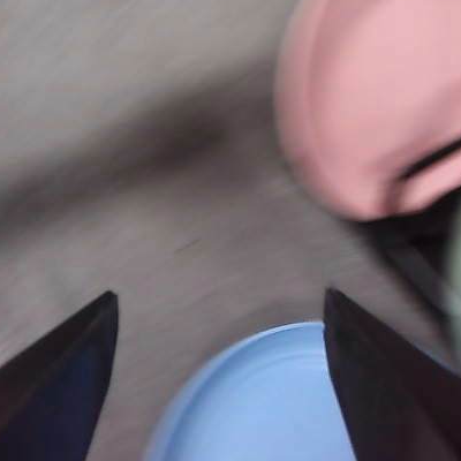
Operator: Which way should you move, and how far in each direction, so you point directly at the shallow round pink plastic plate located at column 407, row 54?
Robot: Right: 12.8 cm, up: 2.5 cm
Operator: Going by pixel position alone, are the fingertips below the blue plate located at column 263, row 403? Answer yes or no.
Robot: No
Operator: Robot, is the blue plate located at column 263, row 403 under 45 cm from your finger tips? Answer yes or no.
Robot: Yes
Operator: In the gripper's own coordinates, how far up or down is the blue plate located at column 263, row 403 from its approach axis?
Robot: Down: 15.6 cm
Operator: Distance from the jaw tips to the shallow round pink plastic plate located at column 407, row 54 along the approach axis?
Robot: 26.1 cm
